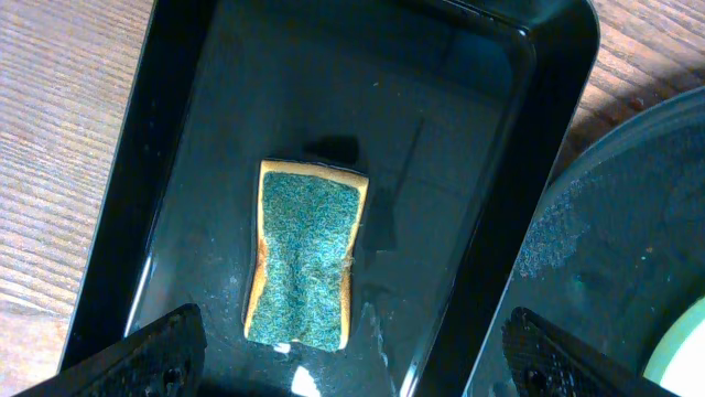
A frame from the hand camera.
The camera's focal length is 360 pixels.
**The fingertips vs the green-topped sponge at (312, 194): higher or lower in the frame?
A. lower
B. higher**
A

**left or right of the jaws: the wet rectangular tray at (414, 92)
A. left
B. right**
B

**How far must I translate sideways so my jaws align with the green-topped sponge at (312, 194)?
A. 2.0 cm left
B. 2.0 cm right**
A

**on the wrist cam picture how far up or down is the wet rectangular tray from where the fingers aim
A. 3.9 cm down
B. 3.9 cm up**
B

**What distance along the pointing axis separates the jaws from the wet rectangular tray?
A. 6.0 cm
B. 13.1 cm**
B

